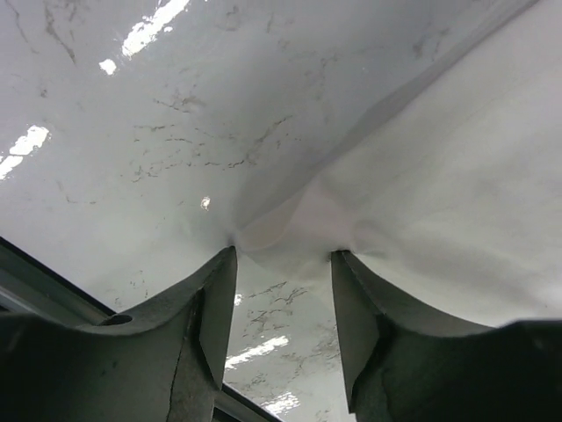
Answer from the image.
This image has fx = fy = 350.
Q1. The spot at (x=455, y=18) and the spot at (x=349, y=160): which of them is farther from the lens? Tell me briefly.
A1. The spot at (x=349, y=160), I'd say.

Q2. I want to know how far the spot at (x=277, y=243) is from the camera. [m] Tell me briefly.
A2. I'd say 0.15 metres.

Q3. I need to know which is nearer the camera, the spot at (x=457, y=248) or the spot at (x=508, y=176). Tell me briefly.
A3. The spot at (x=508, y=176) sits closer.

